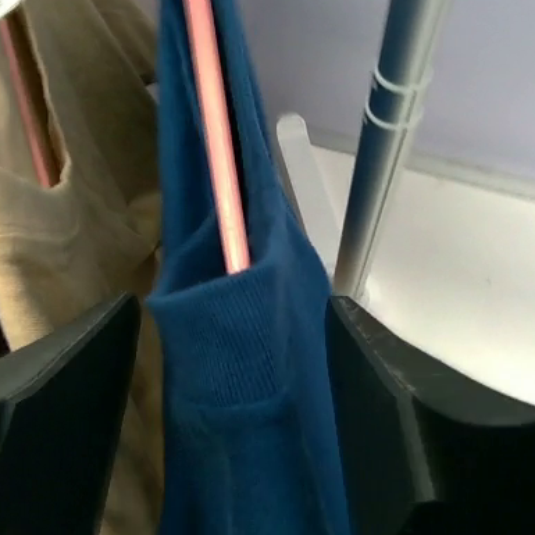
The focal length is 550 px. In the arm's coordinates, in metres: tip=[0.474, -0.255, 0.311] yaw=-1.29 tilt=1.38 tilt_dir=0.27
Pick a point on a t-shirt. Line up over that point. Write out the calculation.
T-shirt: pixel (256, 498)
Spot straight below the gripper: (228, 304)
Error right in the picture ≈ 0.008 m
Error up in the picture ≈ -0.049 m
Picture right, in the arm's axes = (cos(yaw), sin(yaw)) = (cos(-1.29), sin(-1.29)) = (0.277, -0.961)
Picture up, in the arm's axes = (-sin(yaw), cos(yaw)) = (0.961, 0.277)
Move = error right · picture right + error up · picture up = 0.008 · (0.277, -0.961) + (-0.049) · (0.961, 0.277) = (-0.045, -0.021) m
New position = tip + move = (0.474, -0.255) + (-0.045, -0.021) = (0.429, -0.276) m
Length of the move = √((-0.045)² + (-0.021)²) = 0.050 m
Lined up already (within 0.02 m)? 0.050 ≥ 0.02, so no
